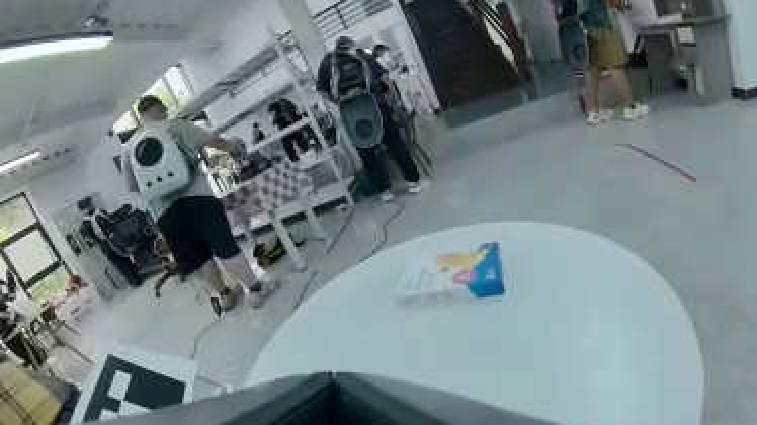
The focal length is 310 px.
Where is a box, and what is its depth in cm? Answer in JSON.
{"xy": [450, 274], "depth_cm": 37.4}
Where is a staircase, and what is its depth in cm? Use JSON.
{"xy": [468, 65], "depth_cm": 464.5}
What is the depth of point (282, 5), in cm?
284.3
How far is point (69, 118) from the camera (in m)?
3.27
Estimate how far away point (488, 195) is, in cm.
203.5
